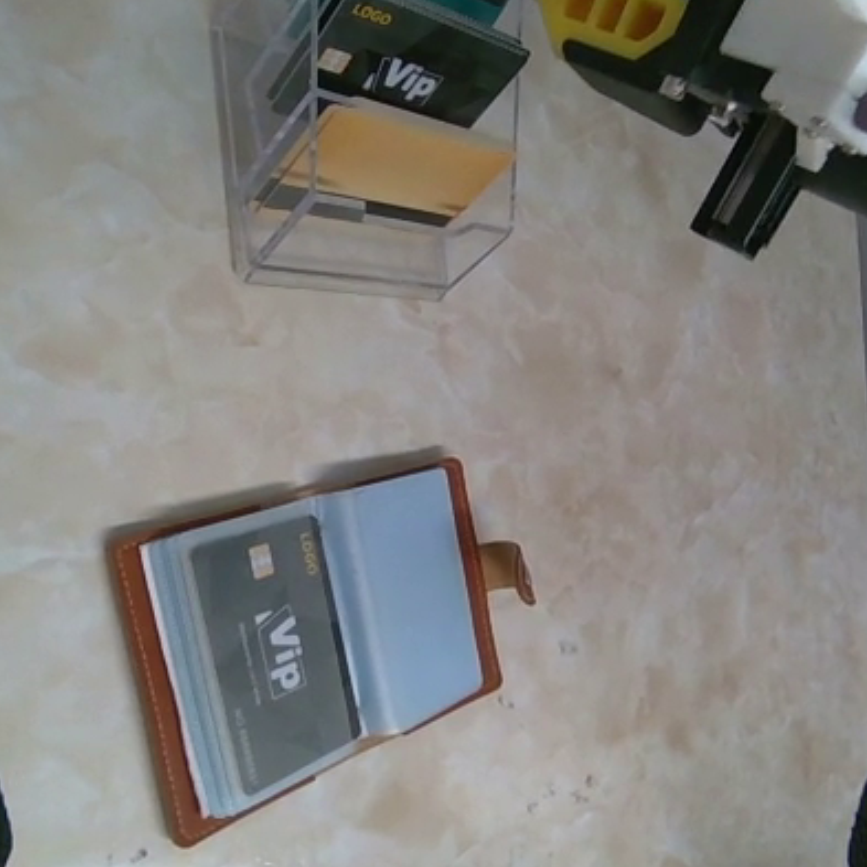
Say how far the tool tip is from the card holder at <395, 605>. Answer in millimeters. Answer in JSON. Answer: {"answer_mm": 247}
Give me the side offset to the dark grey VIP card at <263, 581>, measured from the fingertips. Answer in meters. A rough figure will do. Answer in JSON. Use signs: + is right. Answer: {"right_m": -0.06}
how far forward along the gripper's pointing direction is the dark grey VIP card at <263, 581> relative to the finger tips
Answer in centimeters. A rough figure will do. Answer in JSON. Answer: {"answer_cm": 19}
